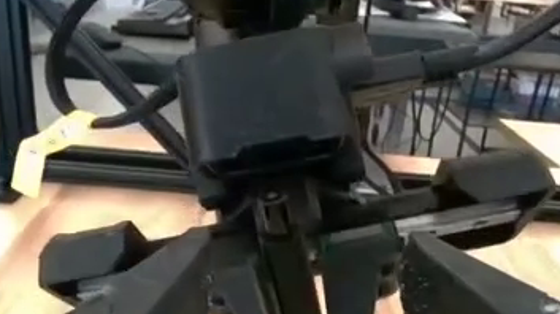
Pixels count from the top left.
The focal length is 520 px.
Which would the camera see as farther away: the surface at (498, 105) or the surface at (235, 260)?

the surface at (498, 105)

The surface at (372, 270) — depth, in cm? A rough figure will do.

17cm

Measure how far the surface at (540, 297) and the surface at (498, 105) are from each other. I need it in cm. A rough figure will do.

319cm

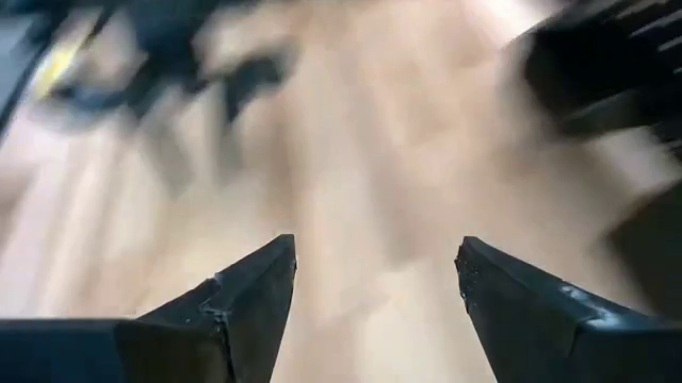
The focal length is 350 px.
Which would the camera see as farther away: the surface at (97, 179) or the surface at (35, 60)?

the surface at (35, 60)

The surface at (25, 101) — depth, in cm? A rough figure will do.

43cm

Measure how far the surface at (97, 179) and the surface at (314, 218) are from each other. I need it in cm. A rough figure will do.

24cm

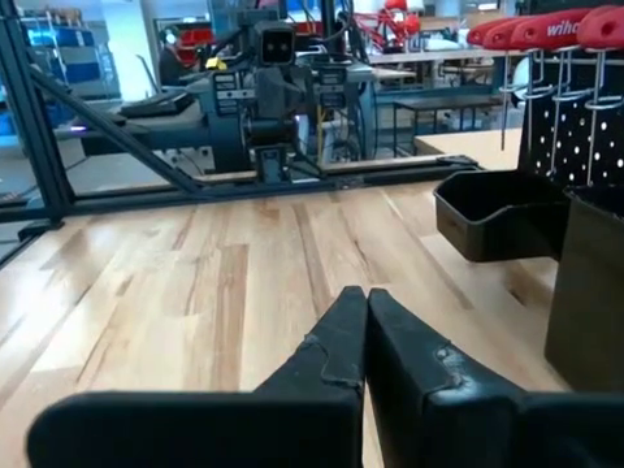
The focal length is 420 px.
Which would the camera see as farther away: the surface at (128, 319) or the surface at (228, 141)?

the surface at (228, 141)

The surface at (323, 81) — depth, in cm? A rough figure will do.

58cm

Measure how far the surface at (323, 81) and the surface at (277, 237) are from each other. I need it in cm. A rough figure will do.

22cm

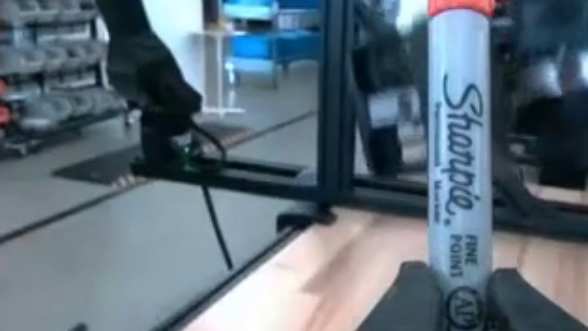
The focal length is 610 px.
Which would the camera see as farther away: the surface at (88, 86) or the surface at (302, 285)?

the surface at (88, 86)

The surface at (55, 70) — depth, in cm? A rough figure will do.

411cm

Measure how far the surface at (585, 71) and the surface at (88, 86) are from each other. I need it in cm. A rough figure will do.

436cm

